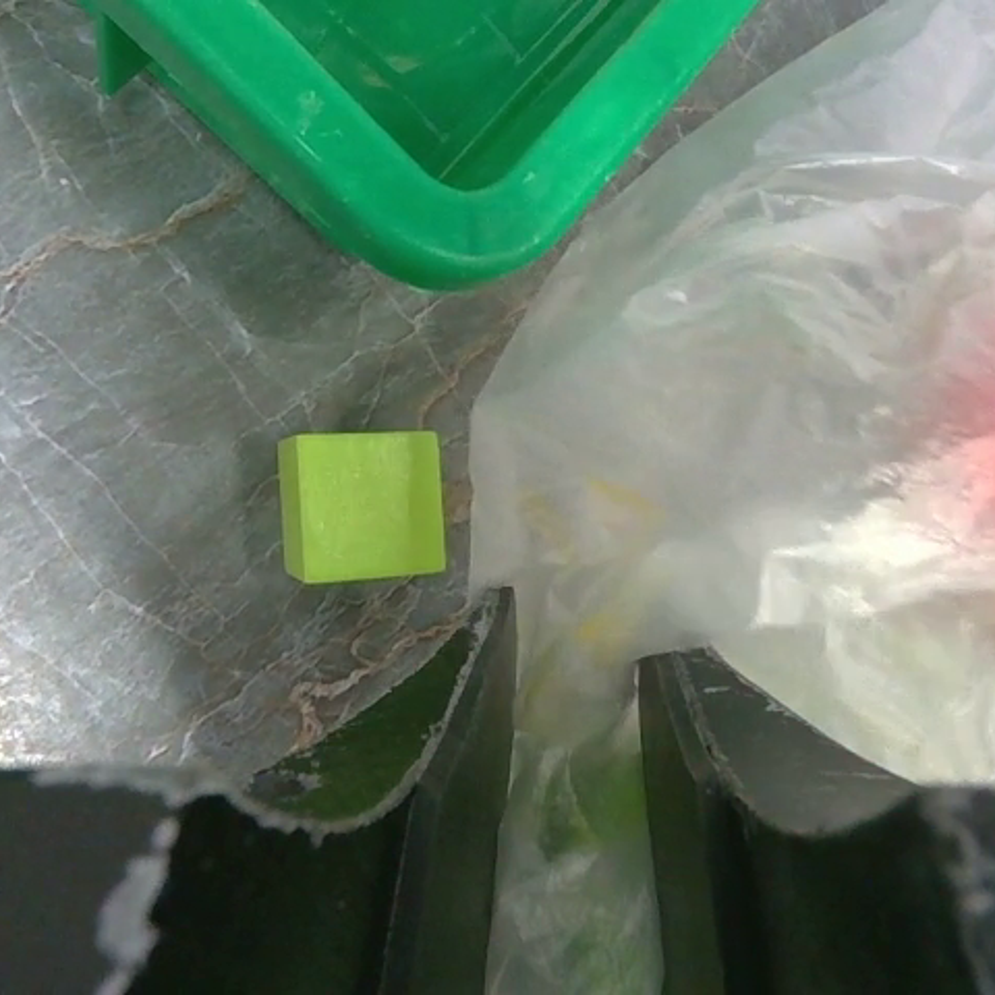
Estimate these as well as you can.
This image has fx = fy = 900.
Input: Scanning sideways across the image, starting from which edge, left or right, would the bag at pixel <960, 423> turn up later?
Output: left
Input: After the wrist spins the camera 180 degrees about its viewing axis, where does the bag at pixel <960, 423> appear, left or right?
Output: left
